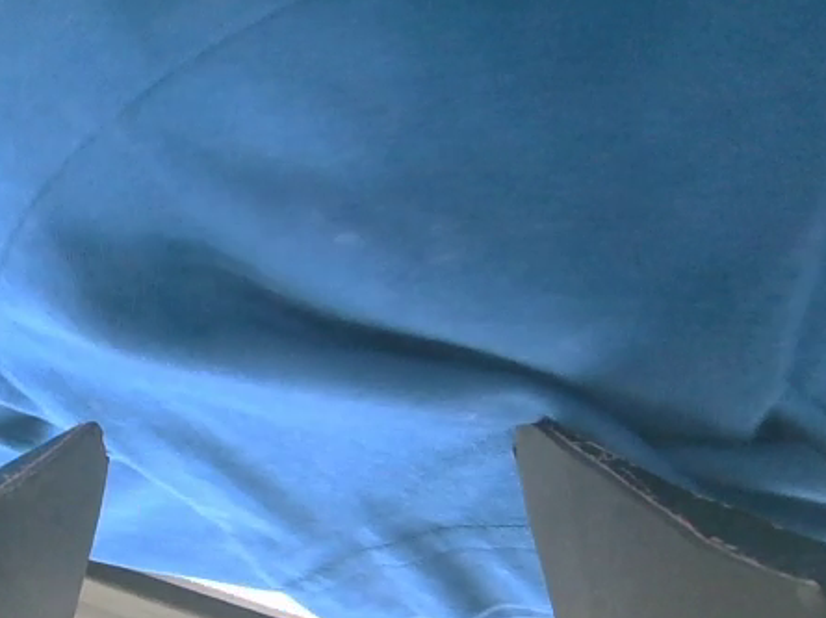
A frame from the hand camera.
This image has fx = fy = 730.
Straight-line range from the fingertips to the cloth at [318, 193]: 0.047 meters.
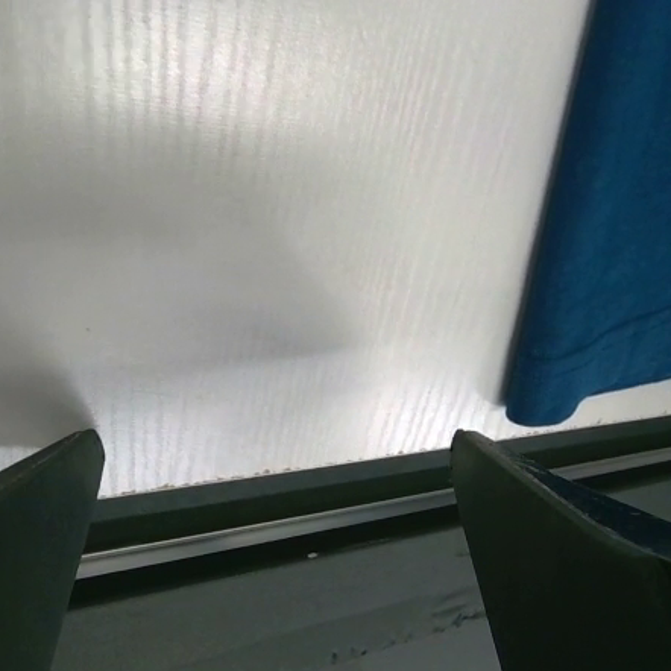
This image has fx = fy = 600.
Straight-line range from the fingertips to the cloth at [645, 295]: 0.145 meters.
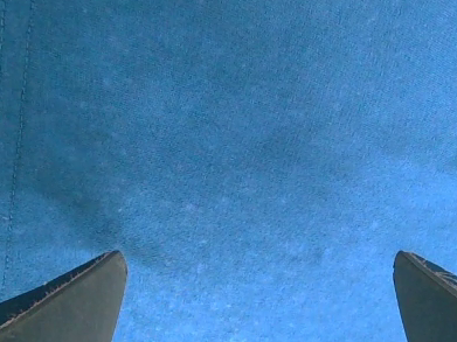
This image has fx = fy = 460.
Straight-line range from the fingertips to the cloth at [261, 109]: 0.051 meters.
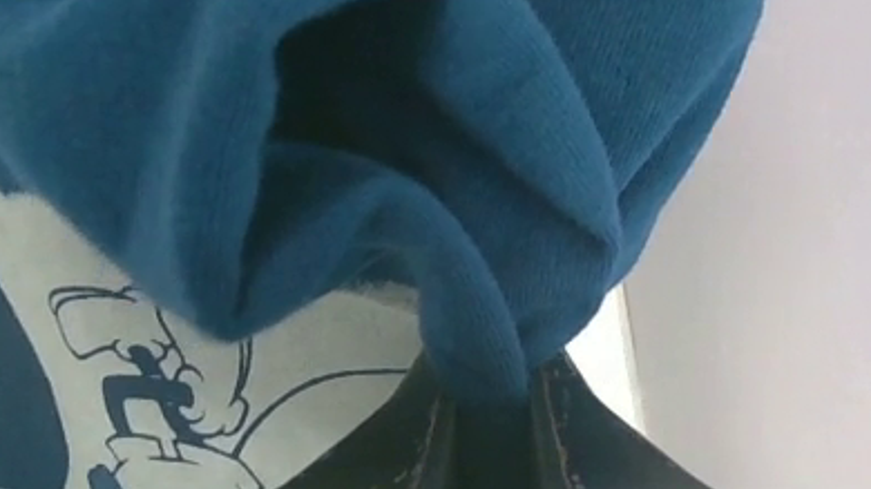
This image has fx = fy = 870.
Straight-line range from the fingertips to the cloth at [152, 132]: 0.068 meters.
